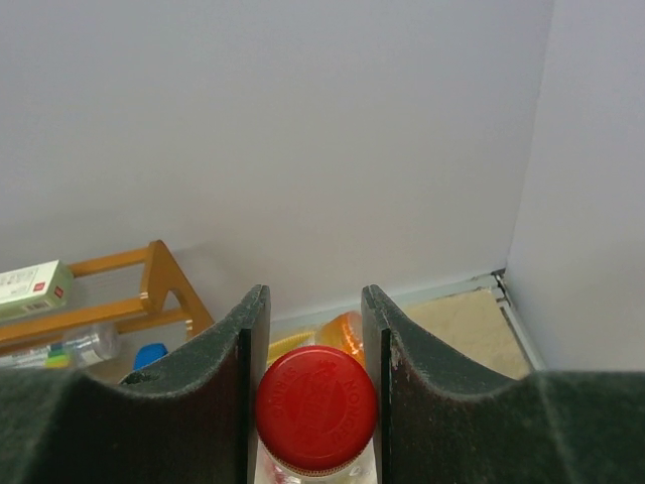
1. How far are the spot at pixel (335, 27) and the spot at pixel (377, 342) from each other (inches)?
17.4in.
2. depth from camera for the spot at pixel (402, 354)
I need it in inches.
3.4in.
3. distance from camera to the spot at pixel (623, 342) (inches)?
19.8in.
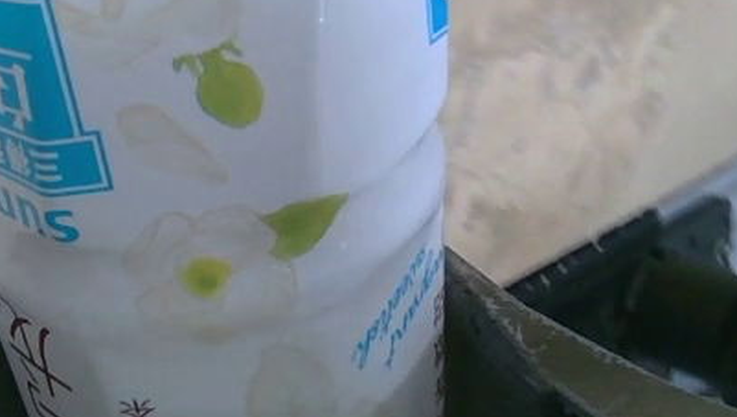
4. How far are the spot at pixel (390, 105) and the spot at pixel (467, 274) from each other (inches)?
1.9in.
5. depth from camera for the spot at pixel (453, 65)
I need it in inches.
14.1in.
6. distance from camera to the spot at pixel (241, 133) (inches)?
2.9in.
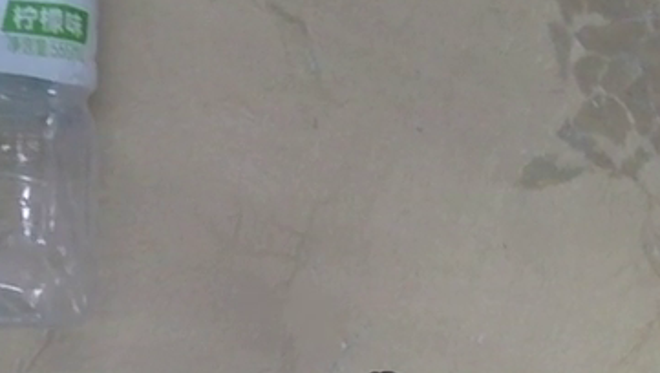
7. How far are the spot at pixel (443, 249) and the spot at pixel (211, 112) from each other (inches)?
4.4in.
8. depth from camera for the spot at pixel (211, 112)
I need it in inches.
11.3in.
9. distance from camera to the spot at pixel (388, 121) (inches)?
12.7in.
